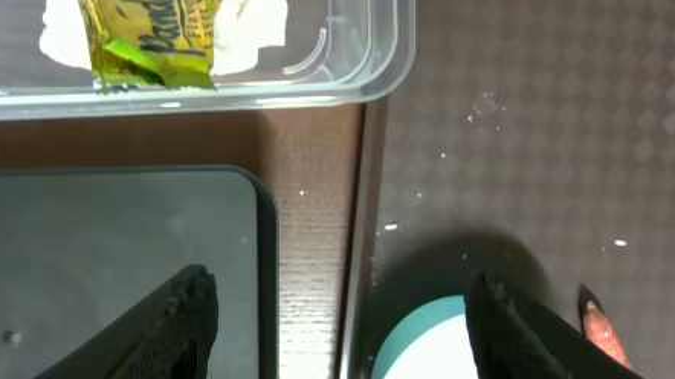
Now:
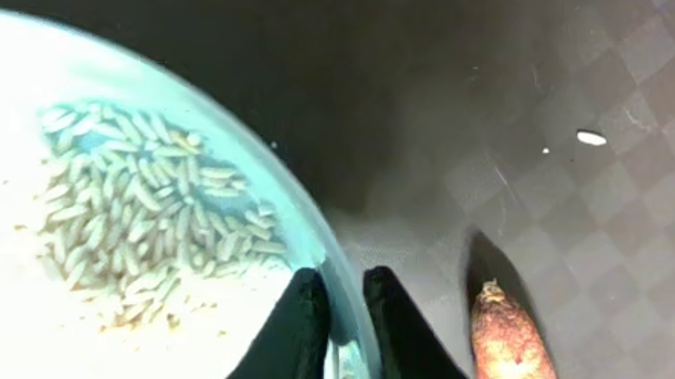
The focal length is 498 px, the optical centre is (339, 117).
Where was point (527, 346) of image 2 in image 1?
[605, 326]
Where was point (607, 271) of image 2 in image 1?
[632, 296]
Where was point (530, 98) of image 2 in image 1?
[594, 229]
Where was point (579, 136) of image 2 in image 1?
[614, 241]
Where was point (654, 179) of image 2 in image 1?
[645, 256]
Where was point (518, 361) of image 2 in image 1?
[603, 331]
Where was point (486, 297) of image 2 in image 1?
[587, 307]
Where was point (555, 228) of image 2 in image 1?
[609, 279]
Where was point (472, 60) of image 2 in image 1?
[571, 217]
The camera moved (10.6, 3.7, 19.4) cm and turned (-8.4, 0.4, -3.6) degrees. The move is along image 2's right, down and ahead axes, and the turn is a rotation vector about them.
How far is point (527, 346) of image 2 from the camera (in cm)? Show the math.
Match in image 1: (605, 326)
Lens distortion: small
Corrected for the turn = (605, 326) rotated by (8.4, -0.4, 3.6) degrees = (577, 259)
Parallax in y = 259 − 346 = -87 px
Pixels from centre = 259 − 117 = 142 px
Depth = (focal length × move down − pixels from centre × move ahead) / parallax = (498 × 3.7 − 142 × 19.4) / (-87) = (1842.6 − 2754.8) / (-87) = -912.2 / (-87) = 10.5 cm
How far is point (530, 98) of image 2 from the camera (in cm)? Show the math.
Match in image 1: (594, 229)
Lens distortion: small
Corrected for the turn = (594, 229) rotated by (8.4, -0.4, 3.6) degrees = (579, 169)
Parallax in y = 169 − 98 = 71 px
Pixels from centre = 169 − 117 = 52 px
Depth = (focal length × move down − pixels from centre × move ahead) / parallax = (498 × 3.7 − 52 × 19.4) / 71 = (1842.6 − 1008.8) / 71 = 833.8 / 71 = 11.7 cm
